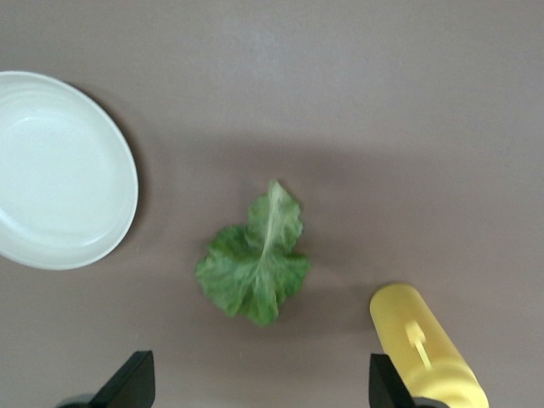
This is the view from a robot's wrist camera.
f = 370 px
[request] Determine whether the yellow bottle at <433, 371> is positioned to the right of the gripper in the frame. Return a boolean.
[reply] True
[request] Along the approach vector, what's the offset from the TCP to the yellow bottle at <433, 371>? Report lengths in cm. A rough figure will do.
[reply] Around 12 centimeters
